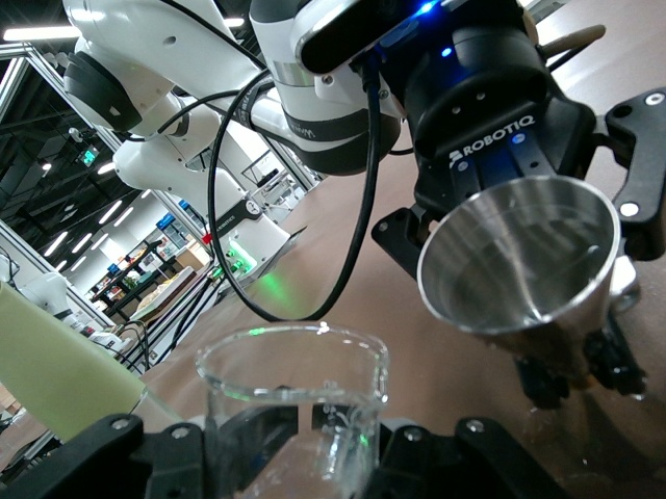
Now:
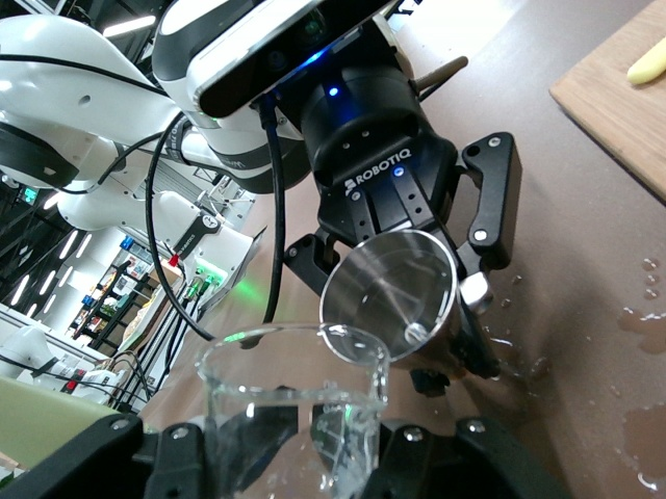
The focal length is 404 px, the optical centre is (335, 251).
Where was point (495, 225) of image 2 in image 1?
[653, 196]
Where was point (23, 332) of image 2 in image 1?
[47, 277]
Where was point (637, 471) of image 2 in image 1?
out of view
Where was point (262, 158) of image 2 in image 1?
[337, 131]
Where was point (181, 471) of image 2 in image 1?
on the gripper
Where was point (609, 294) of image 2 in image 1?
out of view
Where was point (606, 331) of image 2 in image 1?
out of view
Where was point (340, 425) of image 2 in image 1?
moved
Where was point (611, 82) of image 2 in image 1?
out of view
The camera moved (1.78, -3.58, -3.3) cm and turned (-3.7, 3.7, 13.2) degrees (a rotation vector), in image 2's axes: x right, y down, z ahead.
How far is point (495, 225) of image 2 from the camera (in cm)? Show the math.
In image 1: (653, 196)
Lens distortion: small
Corrected for the turn = (653, 196) rotated by (3.7, -3.7, -13.2) degrees = (595, 106)
Disparity in y = 106 - 225 = -119 px
Pixels from centre = 106 - 251 = -145 px
Depth = (focal length * move down - pixels from centre * move ahead) / disparity = (404 * (-3.58) - (-145) * (-3.3)) / (-119) = (-1446.32 - 478.5) / (-119) = -1924.82 / (-119) = 16.2 cm
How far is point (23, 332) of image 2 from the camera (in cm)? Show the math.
In image 1: (47, 277)
Lens distortion: small
Corrected for the turn = (47, 277) rotated by (3.7, -3.7, -13.2) degrees = (20, 323)
Disparity in y = 323 - 332 = -9 px, too small to triangulate
Depth by eye: about 137.6 cm
